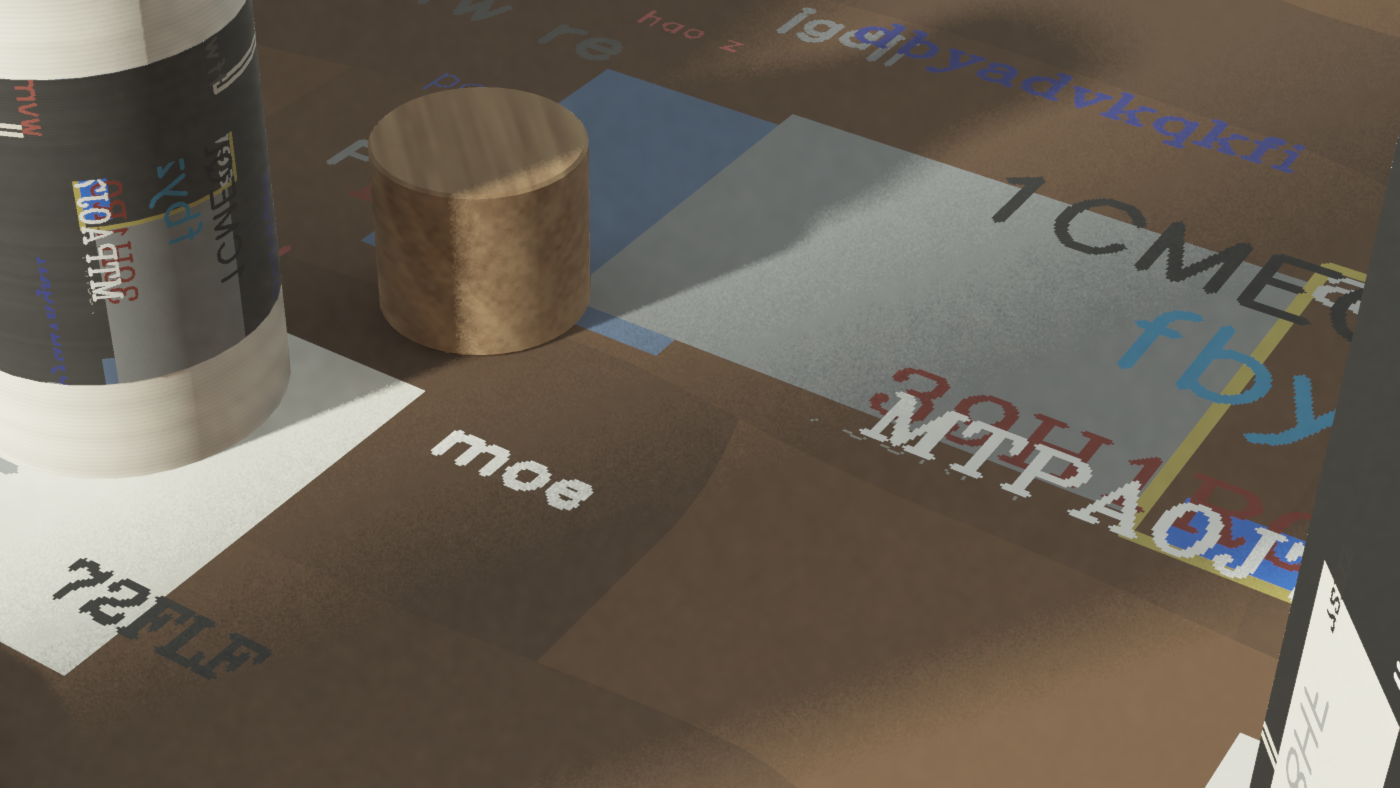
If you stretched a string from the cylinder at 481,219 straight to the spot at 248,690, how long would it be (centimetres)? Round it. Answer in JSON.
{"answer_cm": 7}
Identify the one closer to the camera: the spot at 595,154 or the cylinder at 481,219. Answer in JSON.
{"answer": "cylinder at 481,219"}
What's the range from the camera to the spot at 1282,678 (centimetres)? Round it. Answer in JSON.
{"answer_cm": 17}
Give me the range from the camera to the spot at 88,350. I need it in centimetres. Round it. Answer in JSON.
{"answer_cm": 28}
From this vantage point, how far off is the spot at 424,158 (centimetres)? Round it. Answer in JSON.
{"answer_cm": 31}
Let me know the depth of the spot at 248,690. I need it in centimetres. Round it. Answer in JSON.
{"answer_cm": 27}
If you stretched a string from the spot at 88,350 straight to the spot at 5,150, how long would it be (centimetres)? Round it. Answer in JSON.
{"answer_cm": 3}
